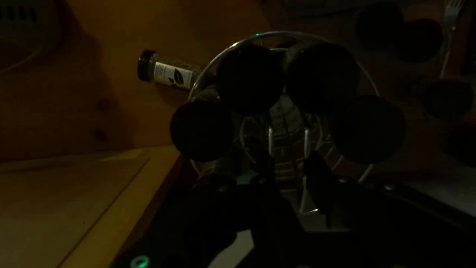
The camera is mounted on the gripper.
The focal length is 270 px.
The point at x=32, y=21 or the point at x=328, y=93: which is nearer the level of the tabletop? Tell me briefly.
Of the point at x=32, y=21 and the point at x=328, y=93, the point at x=32, y=21 is lower.
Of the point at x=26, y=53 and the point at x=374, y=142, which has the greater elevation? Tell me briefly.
Of the point at x=26, y=53 and the point at x=374, y=142, the point at x=374, y=142 is higher.
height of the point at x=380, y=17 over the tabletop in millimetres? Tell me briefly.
The point at x=380, y=17 is 86 mm above the tabletop.
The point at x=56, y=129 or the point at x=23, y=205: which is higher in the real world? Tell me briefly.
The one that's higher is the point at x=23, y=205.
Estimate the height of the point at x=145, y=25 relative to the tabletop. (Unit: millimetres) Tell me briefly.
Measured up from the tabletop, the point at x=145, y=25 is at 0 mm.
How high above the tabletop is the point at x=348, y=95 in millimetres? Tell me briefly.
Relative to the tabletop, the height of the point at x=348, y=95 is 232 mm.
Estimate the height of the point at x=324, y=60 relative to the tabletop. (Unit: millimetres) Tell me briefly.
The point at x=324, y=60 is 232 mm above the tabletop.
